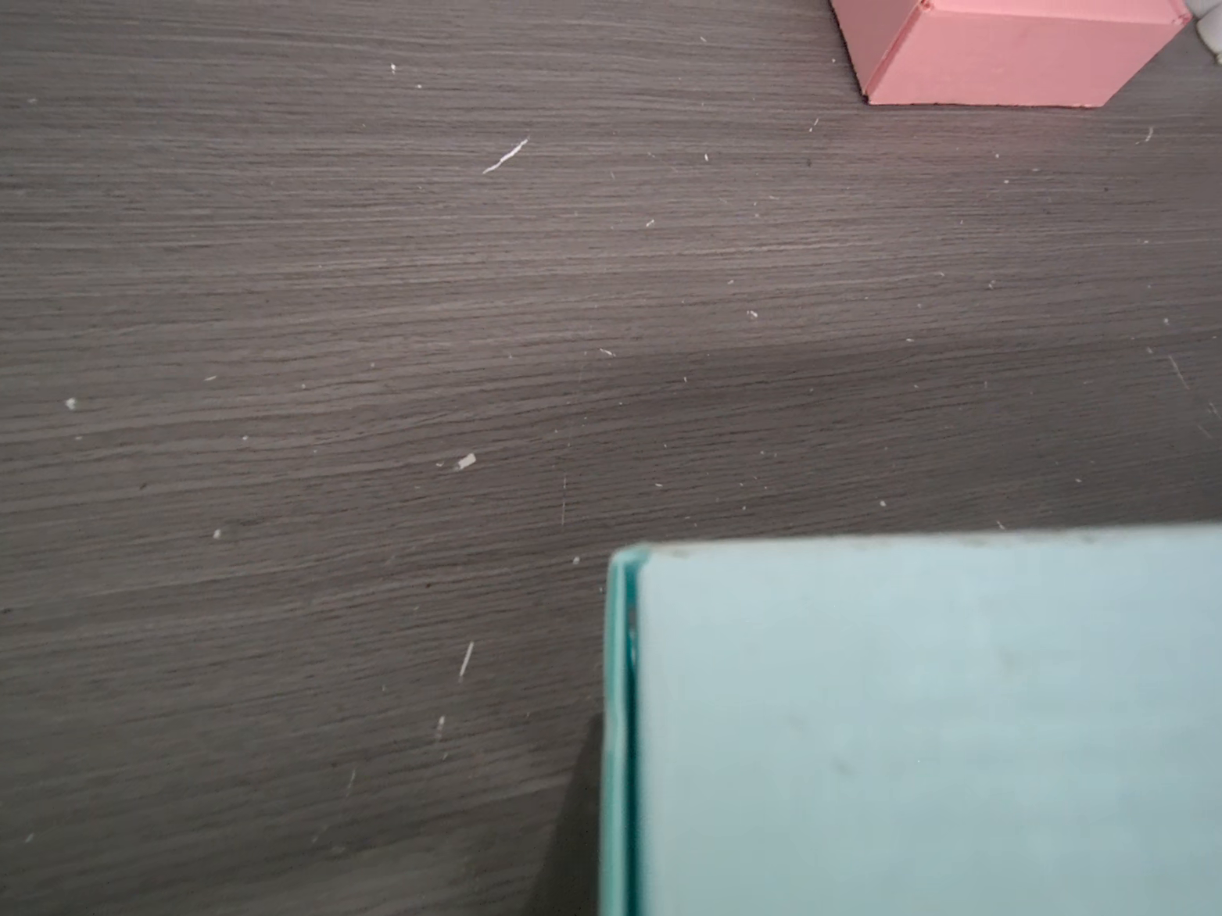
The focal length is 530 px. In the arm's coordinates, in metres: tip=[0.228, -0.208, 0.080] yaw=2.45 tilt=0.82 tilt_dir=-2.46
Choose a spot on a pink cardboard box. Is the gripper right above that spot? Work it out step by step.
Pink cardboard box: pixel (1060, 53)
Where the gripper would land: (584, 706)
Gap right in the image: about 0.213 m
Gap up in the image: about 0.260 m
Image right, in the arm's axes = (cos(yaw), sin(yaw)) = (cos(2.45), sin(2.45)) = (-0.770, 0.638)
Image up, in the arm's axes = (-sin(yaw), cos(yaw)) = (-0.638, -0.770)
Move = gap right * image right + gap up * image up = 0.213 * (-0.770, 0.638) + 0.260 * (-0.638, -0.770) = (-0.330, -0.064) m
Goal = tip + move = (0.228, -0.208) + (-0.330, -0.064) = (-0.102, -0.272) m
Length of the move = sqrt((-0.330)^2 + (-0.064)^2) = 0.336 m
Lined up (within 0.02 m)? 0.336 >= 0.02, so no
